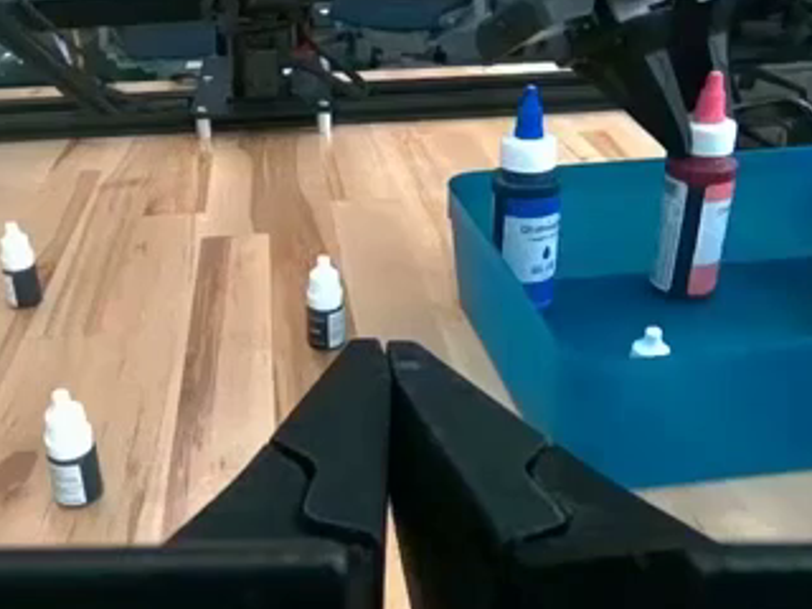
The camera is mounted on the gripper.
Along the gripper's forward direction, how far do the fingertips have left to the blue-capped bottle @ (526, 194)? 306 mm.
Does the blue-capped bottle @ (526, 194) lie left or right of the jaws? Right.
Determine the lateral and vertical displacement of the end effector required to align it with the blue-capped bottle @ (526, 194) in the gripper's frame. Right: 103 mm / down: 74 mm.
